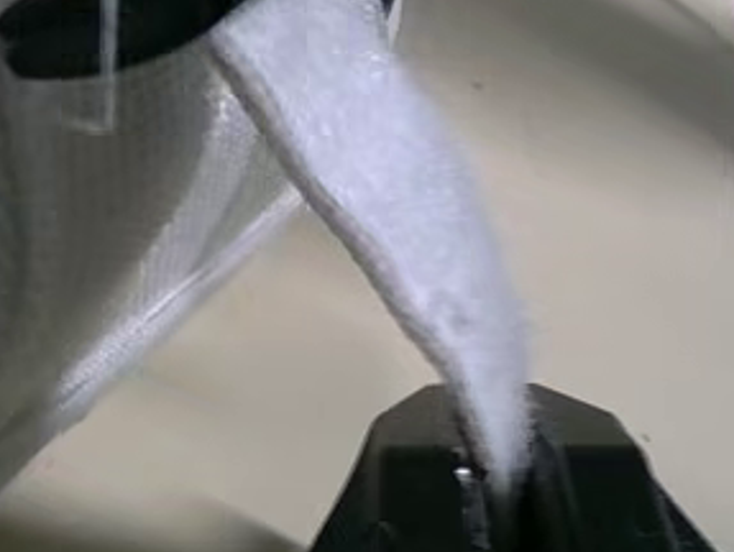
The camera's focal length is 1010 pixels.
Distance from the strap at (390,215) to the surface at (308,113)? Answer in a sentence.
=> The strap at (390,215) lies at a distance from the surface at (308,113) of about 0.009 meters.
Seen from the camera, which is farther off, the surface at (308,113) or the surface at (712,175)? Answer in a sentence.
=> As for the surface at (308,113) and the surface at (712,175), the farther away is the surface at (712,175).
Verify: the surface at (346,24) has smaller depth from the camera than the surface at (177,550).
=> yes
Depth ordering question: the surface at (210,49) in front of the surface at (648,75) relative to the camera?
=> yes
Estimate the camera's range to the strap at (390,215). Answer in a sentence.
=> The camera is separated from the strap at (390,215) by 0.069 meters.
